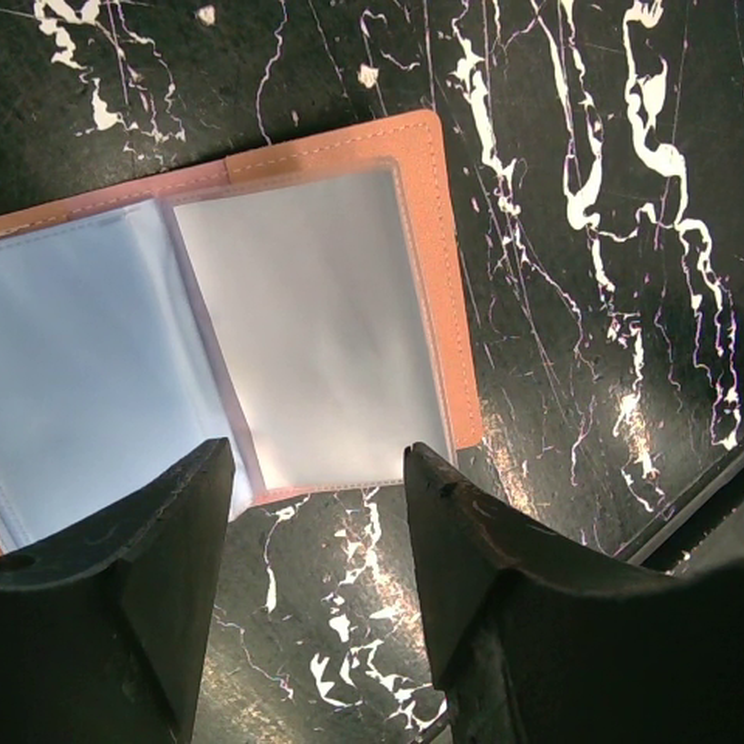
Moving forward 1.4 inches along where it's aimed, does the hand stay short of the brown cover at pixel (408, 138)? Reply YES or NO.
YES

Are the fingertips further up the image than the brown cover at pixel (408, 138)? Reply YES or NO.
NO.

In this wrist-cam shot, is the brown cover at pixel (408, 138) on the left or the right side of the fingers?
For alignment with the brown cover at pixel (408, 138), the direction of travel is right.

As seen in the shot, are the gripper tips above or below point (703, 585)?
The gripper tips appear above point (703, 585) in the shot.

